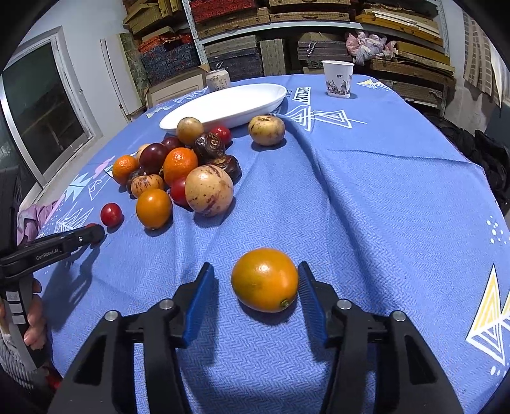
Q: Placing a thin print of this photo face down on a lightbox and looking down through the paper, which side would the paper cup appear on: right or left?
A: left
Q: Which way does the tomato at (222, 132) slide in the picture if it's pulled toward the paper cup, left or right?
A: right
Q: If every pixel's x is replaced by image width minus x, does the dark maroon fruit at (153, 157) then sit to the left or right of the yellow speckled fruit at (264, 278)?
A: right
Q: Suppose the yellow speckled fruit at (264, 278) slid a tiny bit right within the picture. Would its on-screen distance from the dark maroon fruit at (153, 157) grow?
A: yes
